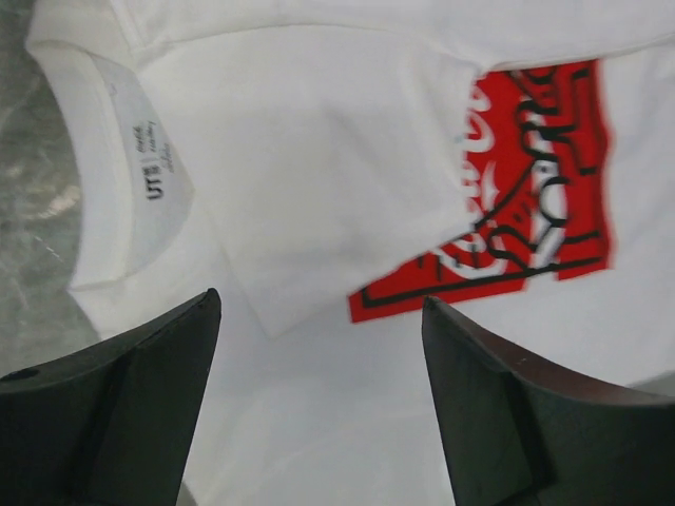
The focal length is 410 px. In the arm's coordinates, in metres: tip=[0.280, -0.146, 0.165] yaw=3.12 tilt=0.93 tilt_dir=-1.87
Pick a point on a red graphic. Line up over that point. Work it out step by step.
Red graphic: pixel (538, 139)
Spot straight below the gripper: (256, 280)
Offset right in the image ~ 0.230 m
Offset up in the image ~ 0.118 m
Image right, in the arm's axes = (cos(yaw), sin(yaw)) = (cos(3.12), sin(3.12)) = (-1.000, 0.022)
Image up, in the arm's axes = (-sin(yaw), cos(yaw)) = (-0.022, -1.000)
Move = offset right * image right + offset up * image up = 0.230 * (-1.000, 0.022) + 0.118 * (-0.022, -1.000) = (-0.233, -0.113) m
Goal = tip + move = (0.280, -0.146) + (-0.233, -0.113) = (0.047, -0.259) m
Length of the move = sqrt((-0.233)**2 + (-0.113)**2) = 0.259 m
Lined up to begin with (within 0.02 m)? 0.259 >= 0.02, so no
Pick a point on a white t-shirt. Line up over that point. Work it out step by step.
White t-shirt: pixel (317, 415)
Spot straight below the gripper: (256, 280)
Offset right in the image ~ 0.046 m
Offset up in the image ~ -0.101 m
Image right, in the arm's axes = (cos(yaw), sin(yaw)) = (cos(3.12), sin(3.12)) = (-1.000, 0.022)
Image up, in the arm's axes = (-sin(yaw), cos(yaw)) = (-0.022, -1.000)
Move = offset right * image right + offset up * image up = 0.046 * (-1.000, 0.022) + (-0.101) * (-0.022, -1.000) = (-0.044, 0.102) m
Goal = tip + move = (0.280, -0.146) + (-0.044, 0.102) = (0.236, -0.044) m
Length of the move = sqrt((-0.044)**2 + 0.102**2) = 0.111 m
Lined up to begin with (within 0.02 m)? 0.111 >= 0.02, so no
